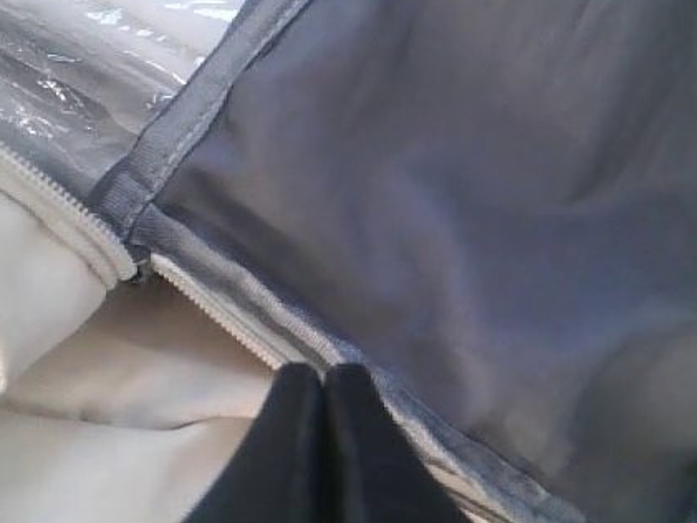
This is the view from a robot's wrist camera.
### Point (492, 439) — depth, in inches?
Around 8.4 in

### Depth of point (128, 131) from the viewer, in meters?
Around 0.253 m

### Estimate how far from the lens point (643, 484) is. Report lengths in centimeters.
Around 25.9 cm

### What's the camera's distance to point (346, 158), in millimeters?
Around 205 mm

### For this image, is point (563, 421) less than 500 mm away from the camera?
Yes

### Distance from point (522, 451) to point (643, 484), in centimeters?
Around 6.3 cm

